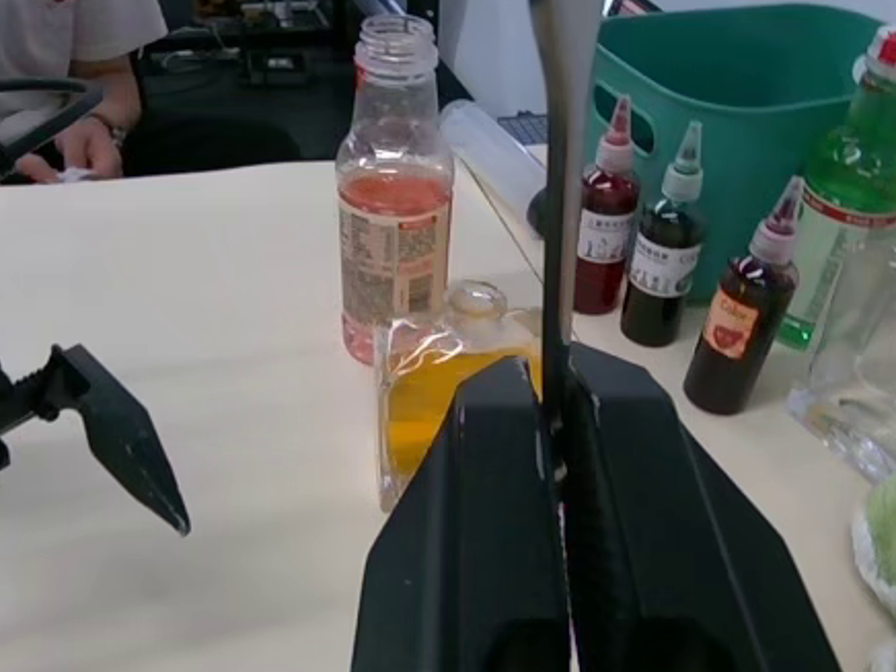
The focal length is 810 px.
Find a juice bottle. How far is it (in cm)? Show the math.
Position in the image: (393, 159)
Endpoints: (340, 191), (451, 187)
Apparent span = √((451 - 340)² + (191 - 187)²) = 111 px
Physical span ≈ 5.9 cm
Depth = focal length · physical span / apparent span = 810 · 5.9 / 111 = 43.1 cm
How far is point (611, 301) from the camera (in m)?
0.540
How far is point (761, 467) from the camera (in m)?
0.444
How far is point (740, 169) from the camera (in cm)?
48.1
